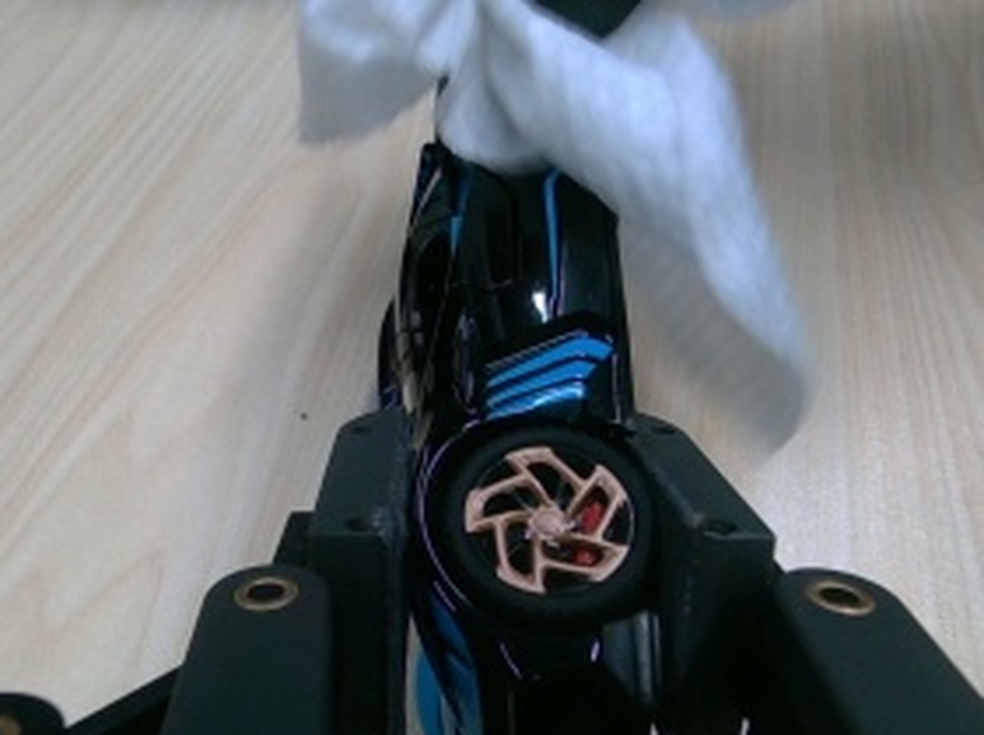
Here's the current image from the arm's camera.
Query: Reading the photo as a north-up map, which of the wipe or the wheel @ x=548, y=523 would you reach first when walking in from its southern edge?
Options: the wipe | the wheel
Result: the wheel
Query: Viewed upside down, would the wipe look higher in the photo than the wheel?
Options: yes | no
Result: no
